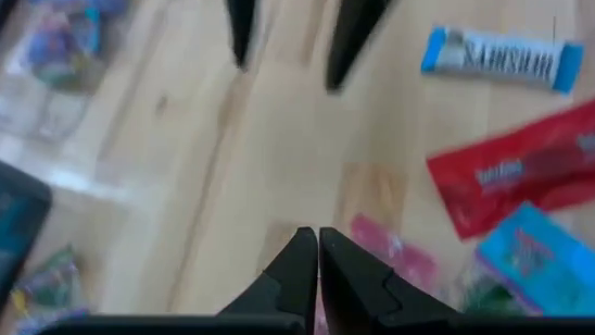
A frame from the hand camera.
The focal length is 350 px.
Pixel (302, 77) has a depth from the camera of 28.2cm.
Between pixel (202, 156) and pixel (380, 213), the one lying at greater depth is pixel (202, 156).
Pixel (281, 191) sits 24.9cm from the camera.
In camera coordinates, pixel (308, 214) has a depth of 23.8cm.
